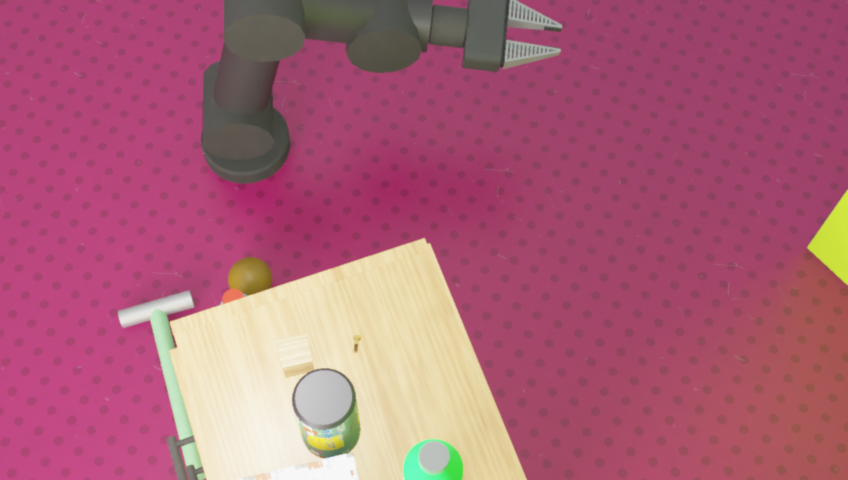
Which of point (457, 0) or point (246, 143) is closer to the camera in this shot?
point (246, 143)

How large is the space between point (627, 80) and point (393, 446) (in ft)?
3.032

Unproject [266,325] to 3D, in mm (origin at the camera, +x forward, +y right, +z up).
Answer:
(1373, -182, -99)

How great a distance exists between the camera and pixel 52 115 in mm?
1958

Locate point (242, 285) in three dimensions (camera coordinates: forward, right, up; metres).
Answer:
(1.766, -0.270, -0.068)

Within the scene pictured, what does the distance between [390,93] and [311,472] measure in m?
0.902

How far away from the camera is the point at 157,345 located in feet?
5.793

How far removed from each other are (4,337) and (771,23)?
1.363 m

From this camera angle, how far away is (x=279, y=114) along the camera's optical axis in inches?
75.66

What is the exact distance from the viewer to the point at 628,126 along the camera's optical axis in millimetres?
1956

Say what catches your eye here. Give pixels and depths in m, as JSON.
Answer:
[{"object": "bottle", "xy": [433, 461], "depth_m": 1.151}, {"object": "can", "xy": [327, 412], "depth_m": 1.202}]

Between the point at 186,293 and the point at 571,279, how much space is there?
23.22 inches

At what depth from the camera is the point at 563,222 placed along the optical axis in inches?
74.00

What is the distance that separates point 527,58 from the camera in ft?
5.612

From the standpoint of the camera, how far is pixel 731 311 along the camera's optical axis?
5.958 feet

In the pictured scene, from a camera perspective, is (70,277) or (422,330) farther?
(70,277)

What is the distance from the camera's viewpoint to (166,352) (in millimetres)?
1755

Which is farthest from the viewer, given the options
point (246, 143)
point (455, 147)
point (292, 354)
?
point (455, 147)
